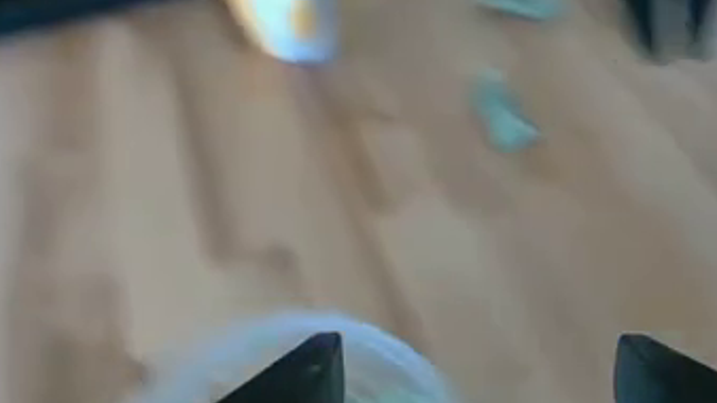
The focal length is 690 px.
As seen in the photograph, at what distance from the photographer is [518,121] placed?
0.40m

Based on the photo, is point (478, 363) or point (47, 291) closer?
point (478, 363)

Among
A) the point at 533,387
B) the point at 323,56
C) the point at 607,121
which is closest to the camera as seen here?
the point at 533,387

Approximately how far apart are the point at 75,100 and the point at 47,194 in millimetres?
86

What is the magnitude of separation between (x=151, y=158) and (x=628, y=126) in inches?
11.14

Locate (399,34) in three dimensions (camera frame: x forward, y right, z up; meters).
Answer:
(0.481, 0.030, 0.114)

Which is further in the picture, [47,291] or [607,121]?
[607,121]

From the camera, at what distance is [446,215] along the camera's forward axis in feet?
1.19

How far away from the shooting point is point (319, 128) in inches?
16.72

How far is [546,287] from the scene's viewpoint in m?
0.32

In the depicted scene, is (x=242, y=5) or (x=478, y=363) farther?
(x=242, y=5)

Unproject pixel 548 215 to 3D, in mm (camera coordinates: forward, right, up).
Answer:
(353, 100, -7)

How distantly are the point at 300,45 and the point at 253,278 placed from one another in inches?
6.85

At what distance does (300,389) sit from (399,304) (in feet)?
0.81

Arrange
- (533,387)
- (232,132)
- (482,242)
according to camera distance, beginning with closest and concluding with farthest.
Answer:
(533,387) → (482,242) → (232,132)

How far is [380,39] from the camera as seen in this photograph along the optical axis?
0.48 metres

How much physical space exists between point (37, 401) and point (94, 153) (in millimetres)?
166

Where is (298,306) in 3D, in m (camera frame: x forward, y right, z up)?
(0.335, -0.029, -0.051)

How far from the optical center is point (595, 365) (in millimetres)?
290

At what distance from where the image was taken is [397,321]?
32.1cm

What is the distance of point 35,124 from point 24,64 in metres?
0.07

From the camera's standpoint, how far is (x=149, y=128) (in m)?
0.44

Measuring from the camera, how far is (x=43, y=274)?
1.215ft
